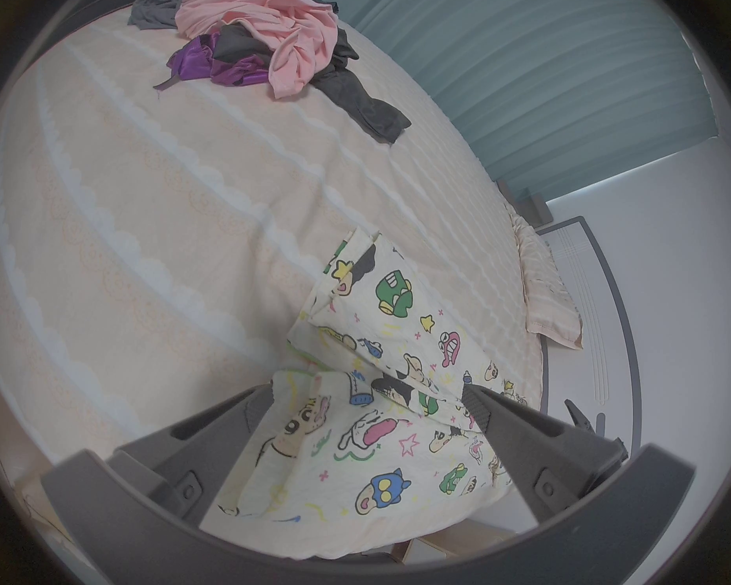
What's the range from the camera to the spot at x=257, y=140? Roughly is fine. Say it as you would aloud. Fifteen centimetres.
So how far away from us is the spot at x=286, y=364 in this picture? Roughly is fine. Say it as you would aloud. Thirteen centimetres.
Relative to the camera, is the spot at x=305, y=202 nearer than the spot at x=402, y=135? (yes/no) Yes.
Is the spot at x=239, y=140 more than 10 centimetres from where the picture was taken? (yes/no) Yes.
Estimate depth: the spot at x=393, y=254. Roughly is fine. Say it as you would aloud. Twenty centimetres.
For this image, determine the depth of the spot at x=539, y=332. Roughly is fine. Say it as you would aloud. Sixty-four centimetres.
